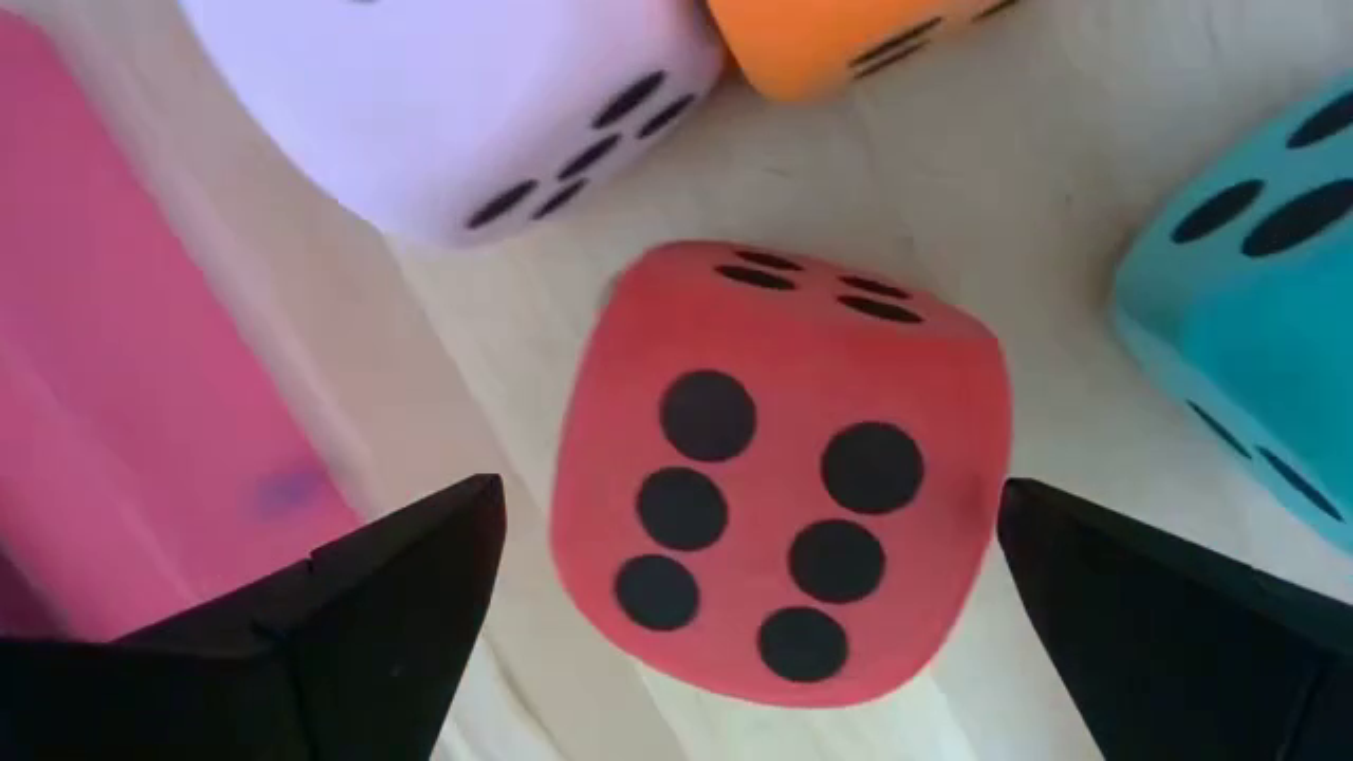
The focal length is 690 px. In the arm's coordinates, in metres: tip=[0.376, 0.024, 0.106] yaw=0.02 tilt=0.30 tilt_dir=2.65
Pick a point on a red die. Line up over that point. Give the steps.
Red die: pixel (829, 588)
Spot straight below the gripper: (809, 382)
Gap right in the picture ≈ 0.012 m
Gap up in the picture ≈ -0.026 m
Picture right, in the arm's axes = (cos(yaw), sin(yaw)) = (cos(0.02), sin(0.02)) = (1.000, 0.020)
Picture up, in the arm's axes = (-sin(yaw), cos(yaw)) = (-0.020, 1.000)
Move = gap right · picture right + gap up · picture up = 0.012 · (1.000, 0.020) + (-0.026) · (-0.020, 1.000) = (0.013, -0.026) m
Target = tip + move = (0.376, 0.024) + (0.013, -0.026) = (0.389, -0.002) m
Distance to move = √(0.013² + (-0.026)²) = 0.029 m
Lined up before the move (within 0.02 m)? 0.029 ≥ 0.02, so no
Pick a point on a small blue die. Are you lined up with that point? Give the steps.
Small blue die: pixel (1233, 292)
Spot straight below the gripper: (809, 382)
Gap right in the picture ≈ 0.086 m
Gap up in the picture ≈ 0.032 m
Picture right, in the arm's axes = (cos(yaw), sin(yaw)) = (cos(0.02), sin(0.02)) = (1.000, 0.020)
Picture up, in the arm's axes = (-sin(yaw), cos(yaw)) = (-0.020, 1.000)
Move = gap right · picture right + gap up · picture up = 0.086 · (1.000, 0.020) + 0.032 · (-0.020, 1.000) = (0.085, 0.034) m
Target = tip + move = (0.376, 0.024) + (0.085, 0.034) = (0.461, 0.058) m
Distance to move = √(0.085² + 0.034²) = 0.092 m
Lined up (within 0.02 m)? 0.092 ≥ 0.02, so no
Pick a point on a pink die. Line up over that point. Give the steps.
Pink die: pixel (453, 113)
Spot straight below the gripper: (809, 382)
Gap right in the picture ≈ -0.061 m
Gap up in the picture ≈ 0.066 m
Picture right, in the arm's axes = (cos(yaw), sin(yaw)) = (cos(0.02), sin(0.02)) = (1.000, 0.020)
Picture up, in the arm's axes = (-sin(yaw), cos(yaw)) = (-0.020, 1.000)
Move = gap right · picture right + gap up · picture up = -0.061 · (1.000, 0.020) + 0.066 · (-0.020, 1.000) = (-0.062, 0.065) m
Target = tip + move = (0.376, 0.024) + (-0.062, 0.065) = (0.314, 0.089) m
Distance to move = √((-0.062)² + 0.065²) = 0.090 m
Lined up before the move (within 0.02 m)? 0.090 ≥ 0.02, so no
